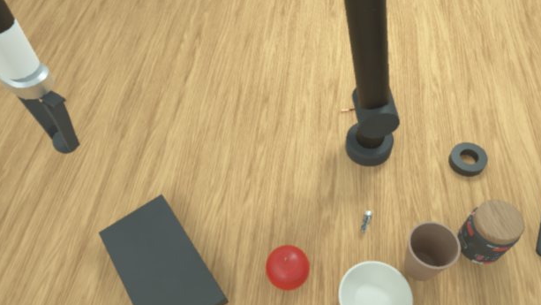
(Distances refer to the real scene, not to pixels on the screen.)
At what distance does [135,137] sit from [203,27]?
346 millimetres

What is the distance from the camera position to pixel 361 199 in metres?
0.703

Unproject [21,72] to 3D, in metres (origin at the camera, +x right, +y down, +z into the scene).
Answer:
(-0.331, -0.106, 0.545)

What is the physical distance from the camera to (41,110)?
2.159ft

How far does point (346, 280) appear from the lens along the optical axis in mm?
602

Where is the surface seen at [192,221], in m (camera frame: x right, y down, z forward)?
(-0.138, 0.123, 0.714)

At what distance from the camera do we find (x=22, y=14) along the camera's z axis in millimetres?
1119

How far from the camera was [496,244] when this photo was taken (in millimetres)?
555

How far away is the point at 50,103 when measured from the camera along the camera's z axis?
56.8cm

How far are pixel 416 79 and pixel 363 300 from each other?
479mm

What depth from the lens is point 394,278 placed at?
23.60 inches

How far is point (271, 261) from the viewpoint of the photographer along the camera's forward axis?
1.967ft

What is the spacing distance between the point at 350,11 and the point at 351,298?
409mm

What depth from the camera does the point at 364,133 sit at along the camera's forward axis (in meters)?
0.661

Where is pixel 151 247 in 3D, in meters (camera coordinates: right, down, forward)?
(-0.196, 0.156, 0.662)
